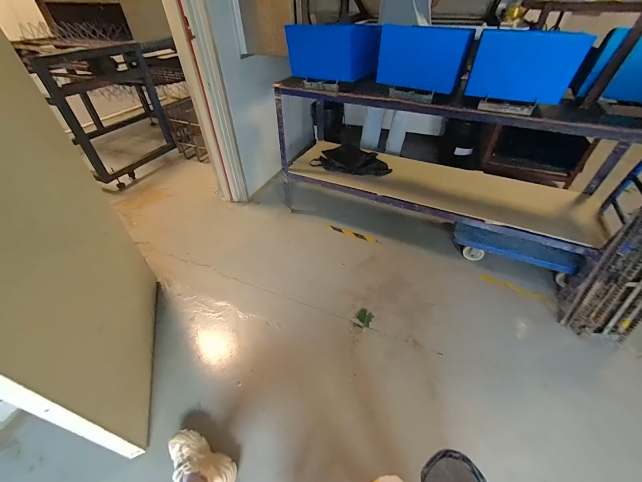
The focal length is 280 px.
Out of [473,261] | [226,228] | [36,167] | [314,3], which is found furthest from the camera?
[314,3]

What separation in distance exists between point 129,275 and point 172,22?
1.264 m

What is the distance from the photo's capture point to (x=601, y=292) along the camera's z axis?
121.5 centimetres

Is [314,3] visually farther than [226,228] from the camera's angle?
Yes

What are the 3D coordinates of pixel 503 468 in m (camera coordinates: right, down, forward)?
(0.594, 0.743, 0.905)

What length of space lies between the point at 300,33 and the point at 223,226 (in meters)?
1.173

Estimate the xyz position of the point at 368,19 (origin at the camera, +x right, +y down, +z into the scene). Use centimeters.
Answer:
(35.2, -164.9, 207.0)

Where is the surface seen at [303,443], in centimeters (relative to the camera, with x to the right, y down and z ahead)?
(-6.1, 68.8, 94.2)

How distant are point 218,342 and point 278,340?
0.288 metres

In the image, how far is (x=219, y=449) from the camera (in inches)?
35.78

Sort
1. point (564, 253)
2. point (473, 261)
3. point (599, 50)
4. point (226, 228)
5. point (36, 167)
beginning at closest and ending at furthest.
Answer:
point (36, 167) < point (599, 50) < point (564, 253) < point (473, 261) < point (226, 228)

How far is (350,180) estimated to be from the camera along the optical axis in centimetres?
174.4

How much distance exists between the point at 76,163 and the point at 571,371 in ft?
7.533

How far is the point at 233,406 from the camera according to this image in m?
1.010

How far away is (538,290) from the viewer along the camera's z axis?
151.8 cm

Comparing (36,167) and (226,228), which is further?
(226,228)

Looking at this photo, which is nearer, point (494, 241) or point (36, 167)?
point (36, 167)

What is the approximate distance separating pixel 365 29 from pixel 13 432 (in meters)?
1.931

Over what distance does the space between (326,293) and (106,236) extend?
1.001 meters

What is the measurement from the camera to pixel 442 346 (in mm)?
1170

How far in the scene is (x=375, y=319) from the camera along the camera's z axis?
133.7 cm

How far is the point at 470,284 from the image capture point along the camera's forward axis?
1687 mm

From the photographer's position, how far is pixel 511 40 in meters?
0.925
